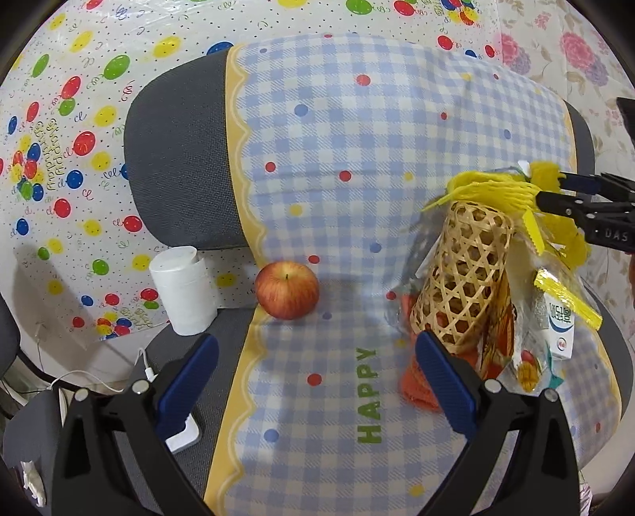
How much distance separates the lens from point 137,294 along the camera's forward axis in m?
0.468

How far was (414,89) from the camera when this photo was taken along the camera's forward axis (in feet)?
0.666

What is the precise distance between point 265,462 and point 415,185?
1.094 feet

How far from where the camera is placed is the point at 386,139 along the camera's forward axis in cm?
23.0

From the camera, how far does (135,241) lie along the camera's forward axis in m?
0.394

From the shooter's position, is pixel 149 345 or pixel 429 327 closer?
pixel 429 327

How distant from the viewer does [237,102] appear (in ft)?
0.736

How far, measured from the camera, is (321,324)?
310 mm

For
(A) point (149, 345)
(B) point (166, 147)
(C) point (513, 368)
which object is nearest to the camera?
(C) point (513, 368)

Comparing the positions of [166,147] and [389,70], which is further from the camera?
[166,147]

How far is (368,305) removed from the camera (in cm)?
32.8

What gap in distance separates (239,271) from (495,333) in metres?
0.488

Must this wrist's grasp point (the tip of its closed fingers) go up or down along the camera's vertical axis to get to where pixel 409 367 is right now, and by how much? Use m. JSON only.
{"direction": "down", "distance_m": 0.063}

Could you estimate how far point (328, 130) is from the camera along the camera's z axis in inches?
9.21

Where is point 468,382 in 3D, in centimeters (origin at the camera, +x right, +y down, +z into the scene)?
(5.4, 4.1, 6.7)

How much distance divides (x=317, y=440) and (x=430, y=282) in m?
0.189

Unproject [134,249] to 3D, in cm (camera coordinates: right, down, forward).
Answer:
(-37.7, -3.8, 40.4)

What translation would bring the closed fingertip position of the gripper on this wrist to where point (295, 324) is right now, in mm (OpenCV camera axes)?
(-27, 39, 184)

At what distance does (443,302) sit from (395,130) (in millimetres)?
185

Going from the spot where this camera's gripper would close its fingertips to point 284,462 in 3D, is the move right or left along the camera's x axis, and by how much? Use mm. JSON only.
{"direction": "left", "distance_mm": 30}

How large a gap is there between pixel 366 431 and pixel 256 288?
209 millimetres

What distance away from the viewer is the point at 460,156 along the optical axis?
0.244 m

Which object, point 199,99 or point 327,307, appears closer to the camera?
point 199,99

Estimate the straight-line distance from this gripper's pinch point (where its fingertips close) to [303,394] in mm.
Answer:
145

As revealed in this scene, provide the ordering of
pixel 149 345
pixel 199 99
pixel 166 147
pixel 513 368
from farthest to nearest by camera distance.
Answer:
pixel 149 345 > pixel 166 147 > pixel 199 99 > pixel 513 368

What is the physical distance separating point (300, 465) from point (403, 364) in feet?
0.498

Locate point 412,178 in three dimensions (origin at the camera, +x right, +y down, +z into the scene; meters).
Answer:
(0.109, -0.101, 0.249)
